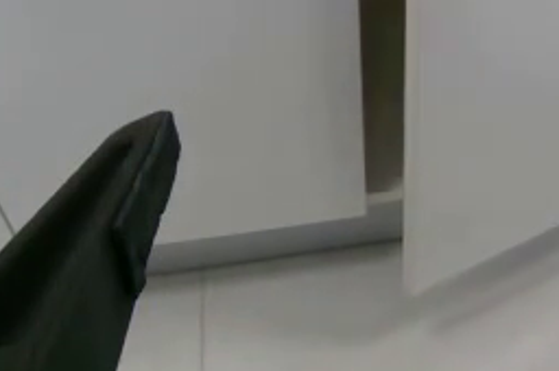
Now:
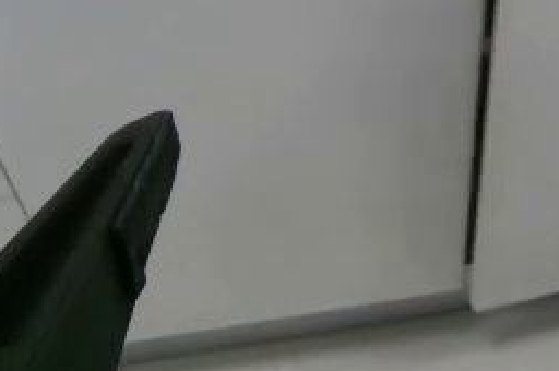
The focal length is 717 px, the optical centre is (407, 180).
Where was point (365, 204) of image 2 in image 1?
[268, 130]
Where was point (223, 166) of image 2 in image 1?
[135, 90]
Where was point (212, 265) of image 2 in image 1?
hidden
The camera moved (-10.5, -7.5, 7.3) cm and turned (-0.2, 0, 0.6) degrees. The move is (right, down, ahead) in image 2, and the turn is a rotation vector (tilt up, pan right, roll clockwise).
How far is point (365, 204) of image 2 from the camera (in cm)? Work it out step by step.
In image 1: (268, 130)
Lens distortion: small
Corrected for the turn = (268, 130) rotated by (0.2, 0, -0.6) degrees = (267, 129)
Shift in x = 267 - 365 = -98 px
Pixels from centre = 267 - 407 = -140 px
Depth = (focal length × move right - pixels from centre × move ahead) / shift = (717 × (-10.5) - (-140) × 7.3) / (-98) = (-7528.5 - (-1022)) / (-98) = -6506.5 / (-98) = 66.4 cm
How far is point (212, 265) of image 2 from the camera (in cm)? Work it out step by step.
In image 1: hidden, so can't triangulate
Estimated depth ≈ 68.0 cm
